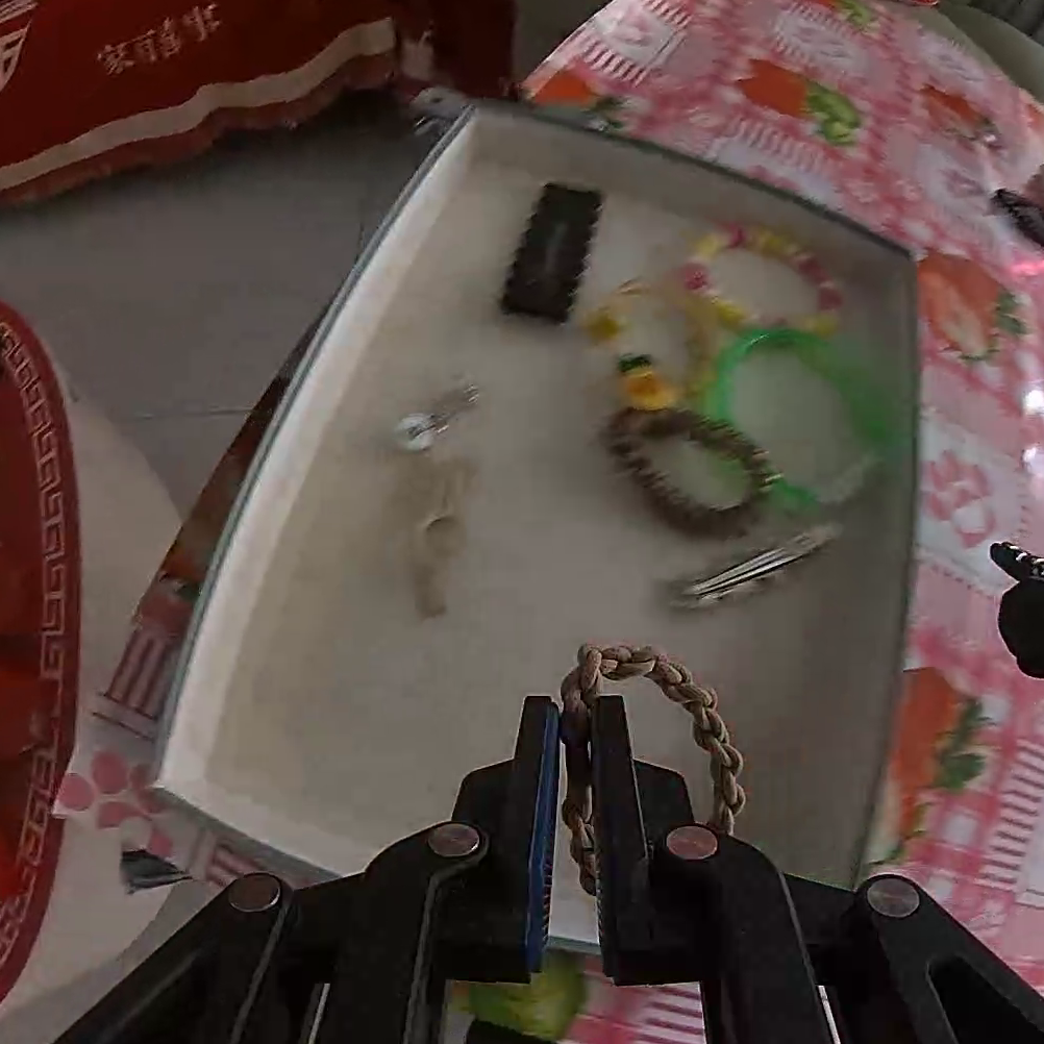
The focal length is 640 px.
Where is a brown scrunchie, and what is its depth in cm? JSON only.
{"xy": [635, 427], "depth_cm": 21.5}
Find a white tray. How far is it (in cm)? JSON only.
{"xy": [328, 719], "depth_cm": 18.8}
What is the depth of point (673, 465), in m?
0.23
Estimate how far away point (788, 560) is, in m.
0.22
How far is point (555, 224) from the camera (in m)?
0.24
